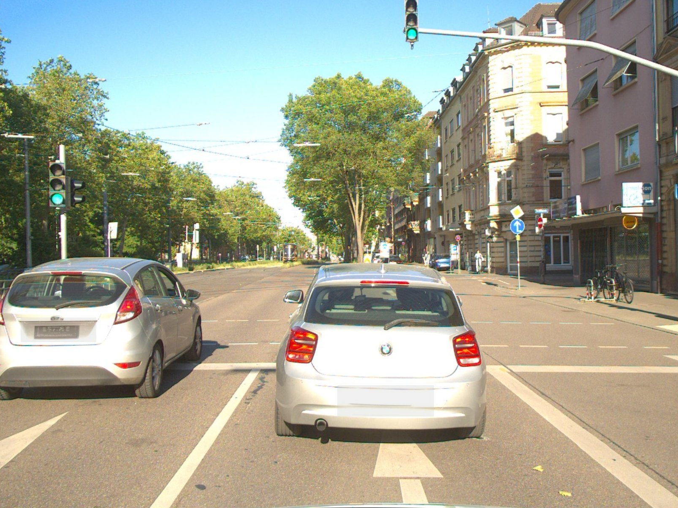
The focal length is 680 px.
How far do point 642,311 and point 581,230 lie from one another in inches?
610

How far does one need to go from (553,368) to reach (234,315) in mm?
9336

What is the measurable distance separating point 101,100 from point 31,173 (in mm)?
9449

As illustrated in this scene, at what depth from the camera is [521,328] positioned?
14113mm

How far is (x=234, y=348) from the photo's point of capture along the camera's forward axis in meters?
11.0

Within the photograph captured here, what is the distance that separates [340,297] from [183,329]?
3.83m

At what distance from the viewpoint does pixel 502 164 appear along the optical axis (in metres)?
47.7

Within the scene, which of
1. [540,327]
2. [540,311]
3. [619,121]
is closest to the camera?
[540,327]

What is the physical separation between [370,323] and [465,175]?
57417 mm

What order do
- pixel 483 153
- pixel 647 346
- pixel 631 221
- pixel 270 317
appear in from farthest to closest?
pixel 483 153, pixel 631 221, pixel 270 317, pixel 647 346

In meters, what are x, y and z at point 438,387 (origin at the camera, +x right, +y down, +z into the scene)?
(0.73, 0.93, 4.98)

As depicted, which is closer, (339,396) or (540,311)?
(339,396)

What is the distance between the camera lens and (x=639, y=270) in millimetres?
25904

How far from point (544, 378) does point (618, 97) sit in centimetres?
2227

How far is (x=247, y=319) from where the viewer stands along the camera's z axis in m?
15.9

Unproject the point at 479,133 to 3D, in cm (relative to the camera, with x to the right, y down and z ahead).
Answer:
(1100, -900, 5323)

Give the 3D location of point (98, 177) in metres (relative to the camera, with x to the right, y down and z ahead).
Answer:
(-21.40, -6.51, 61.81)

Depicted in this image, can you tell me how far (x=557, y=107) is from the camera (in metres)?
47.3

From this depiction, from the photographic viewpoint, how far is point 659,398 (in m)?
7.43

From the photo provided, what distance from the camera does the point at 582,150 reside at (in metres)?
31.8

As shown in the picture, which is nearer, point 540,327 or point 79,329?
point 79,329

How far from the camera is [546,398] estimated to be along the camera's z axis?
7.38 meters

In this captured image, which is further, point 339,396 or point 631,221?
point 631,221
